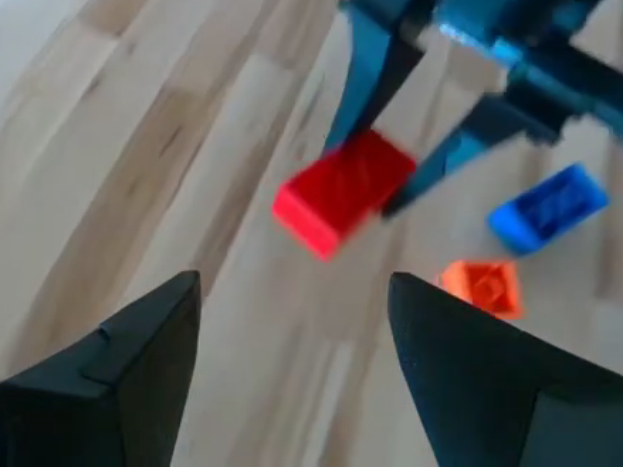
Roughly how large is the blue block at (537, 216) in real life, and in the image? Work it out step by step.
Actual span ≈ 7.2 cm
Edges: (501, 238), (596, 183)
Span in the image = √((596 − 501)² + (238 − 183)²) = 110 px
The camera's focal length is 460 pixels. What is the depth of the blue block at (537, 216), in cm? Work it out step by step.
Distance = focal length × actual span ÷ span in the image = 460 × 7.2 ÷ 110 = 30.1 cm
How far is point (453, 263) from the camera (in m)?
0.286
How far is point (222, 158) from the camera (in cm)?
29.8
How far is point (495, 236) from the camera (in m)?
0.297
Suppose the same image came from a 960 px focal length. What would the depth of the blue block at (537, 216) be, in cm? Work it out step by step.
Distance = focal length × actual span ÷ span in the image = 960 × 7.2 ÷ 110 = 62.8 cm
